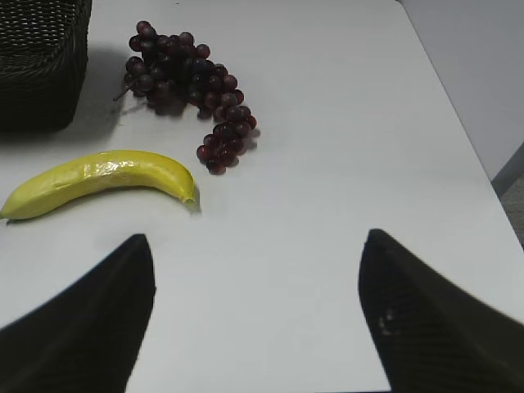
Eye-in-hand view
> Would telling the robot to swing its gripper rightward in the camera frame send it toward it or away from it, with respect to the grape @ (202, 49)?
away from it
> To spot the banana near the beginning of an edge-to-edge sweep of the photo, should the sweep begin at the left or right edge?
left
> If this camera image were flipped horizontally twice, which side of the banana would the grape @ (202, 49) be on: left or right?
right
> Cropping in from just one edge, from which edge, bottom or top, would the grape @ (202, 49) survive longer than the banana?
bottom
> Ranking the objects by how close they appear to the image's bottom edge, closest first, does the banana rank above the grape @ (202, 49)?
yes
